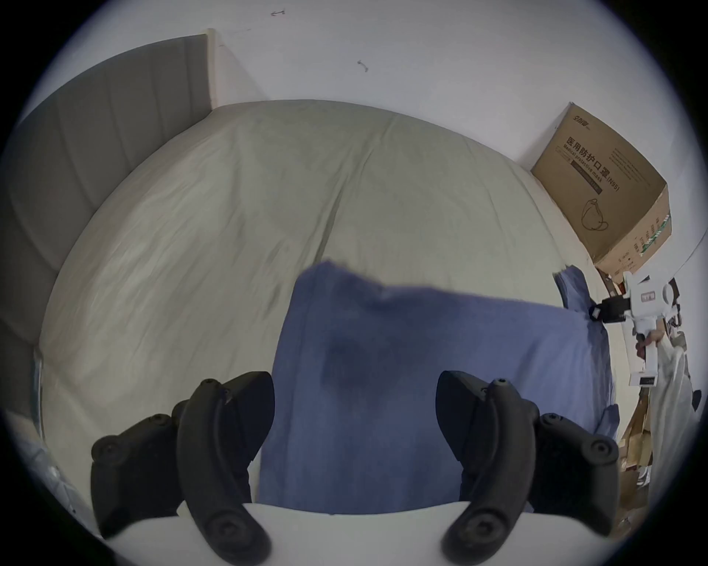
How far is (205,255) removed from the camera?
19.0cm

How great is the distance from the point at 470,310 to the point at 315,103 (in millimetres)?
782

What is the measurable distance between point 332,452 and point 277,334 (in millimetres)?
106

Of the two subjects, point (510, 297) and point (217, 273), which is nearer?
point (217, 273)

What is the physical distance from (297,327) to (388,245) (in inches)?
5.35

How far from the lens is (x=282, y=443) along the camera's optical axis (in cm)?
12.1

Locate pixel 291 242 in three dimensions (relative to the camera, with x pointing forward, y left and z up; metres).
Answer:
(0.216, 0.067, 0.045)

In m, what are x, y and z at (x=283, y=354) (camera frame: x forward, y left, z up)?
(0.158, 0.058, -0.057)

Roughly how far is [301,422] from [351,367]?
2.36 inches

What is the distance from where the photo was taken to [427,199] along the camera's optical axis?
30.4 cm

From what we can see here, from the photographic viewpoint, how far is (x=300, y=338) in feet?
0.546

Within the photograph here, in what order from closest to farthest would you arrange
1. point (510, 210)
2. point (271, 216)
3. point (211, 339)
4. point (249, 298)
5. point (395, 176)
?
point (211, 339) → point (249, 298) → point (271, 216) → point (395, 176) → point (510, 210)

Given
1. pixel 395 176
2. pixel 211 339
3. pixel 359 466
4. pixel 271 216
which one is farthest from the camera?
pixel 395 176

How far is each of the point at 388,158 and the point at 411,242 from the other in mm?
223

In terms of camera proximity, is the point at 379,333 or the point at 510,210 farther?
the point at 510,210

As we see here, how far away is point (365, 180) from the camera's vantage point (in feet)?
0.980

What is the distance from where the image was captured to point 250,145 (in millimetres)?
324

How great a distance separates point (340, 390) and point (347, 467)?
0.210 feet

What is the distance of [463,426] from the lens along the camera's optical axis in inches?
2.70

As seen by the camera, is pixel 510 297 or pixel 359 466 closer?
pixel 359 466

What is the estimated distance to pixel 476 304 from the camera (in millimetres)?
213

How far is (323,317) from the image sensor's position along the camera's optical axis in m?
0.178

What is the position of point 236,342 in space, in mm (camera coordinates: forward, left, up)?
(155, 99, -50)
